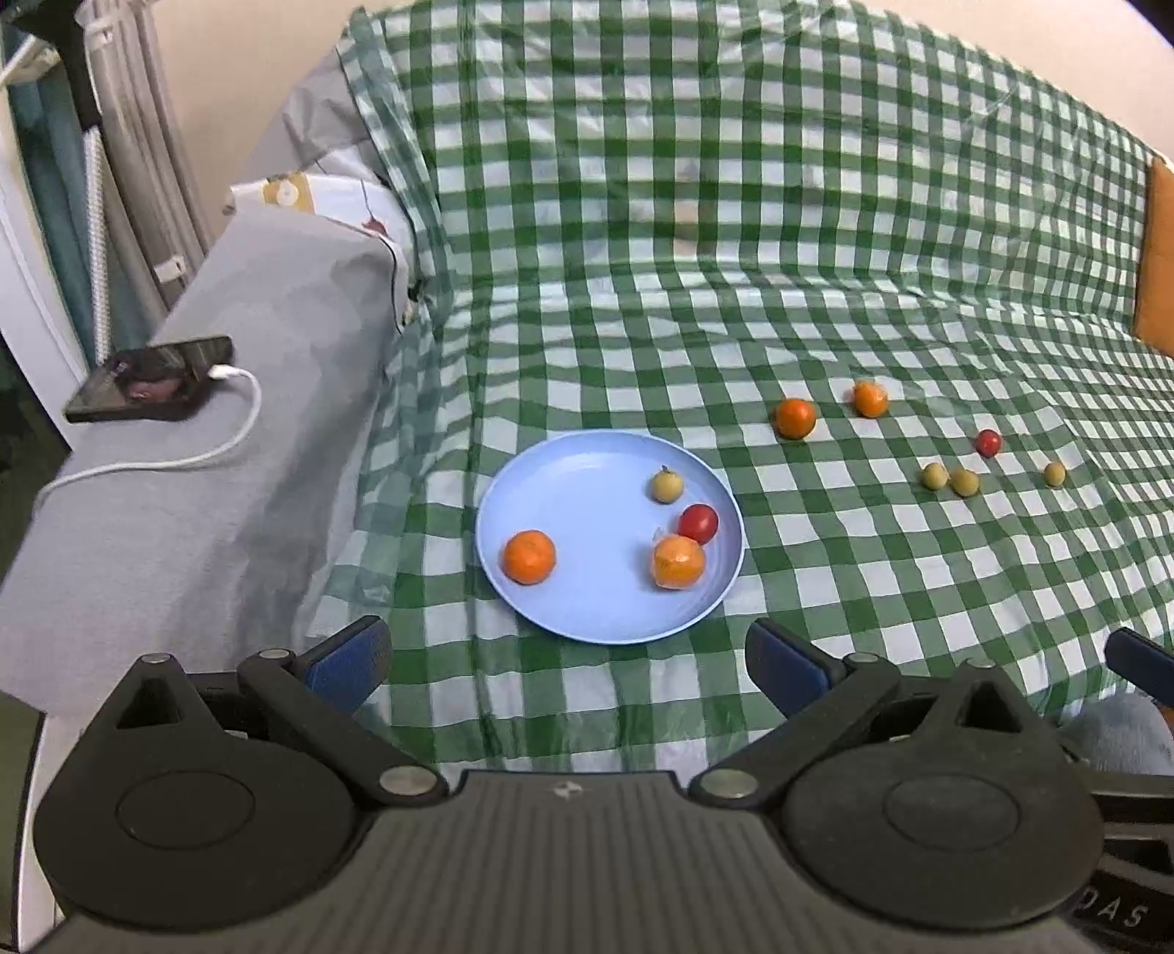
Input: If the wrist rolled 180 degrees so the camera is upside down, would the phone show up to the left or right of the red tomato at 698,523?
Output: right
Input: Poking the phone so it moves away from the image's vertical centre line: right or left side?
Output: right
